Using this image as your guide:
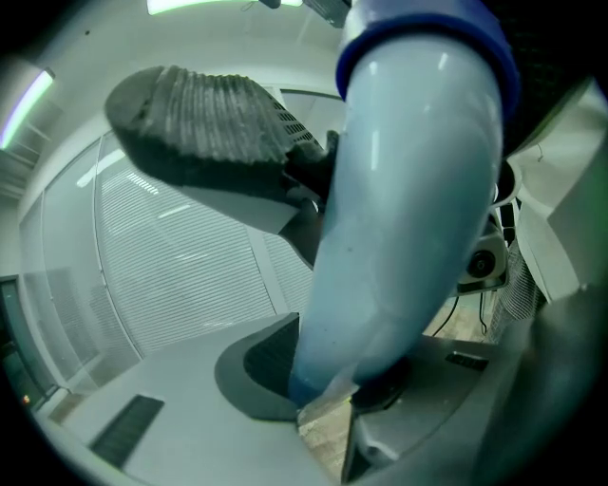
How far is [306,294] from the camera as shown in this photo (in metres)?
1.022

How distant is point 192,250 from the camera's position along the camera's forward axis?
2.557 feet

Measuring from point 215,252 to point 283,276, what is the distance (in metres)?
0.483

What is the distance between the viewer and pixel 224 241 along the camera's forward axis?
85.3cm

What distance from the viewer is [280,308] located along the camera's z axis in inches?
37.54

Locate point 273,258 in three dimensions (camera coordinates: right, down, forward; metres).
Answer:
(-0.230, 0.111, 0.956)

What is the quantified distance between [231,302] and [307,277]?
1.821 ft

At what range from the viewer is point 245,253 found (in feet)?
2.939

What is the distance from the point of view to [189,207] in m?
0.775

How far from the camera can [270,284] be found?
94.0 centimetres

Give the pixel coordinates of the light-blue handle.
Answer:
(409, 190)

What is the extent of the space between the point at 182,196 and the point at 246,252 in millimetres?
584

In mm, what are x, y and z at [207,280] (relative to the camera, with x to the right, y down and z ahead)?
(-643, 247, 804)

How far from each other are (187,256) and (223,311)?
433 mm

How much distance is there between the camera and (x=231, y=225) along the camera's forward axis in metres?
0.870
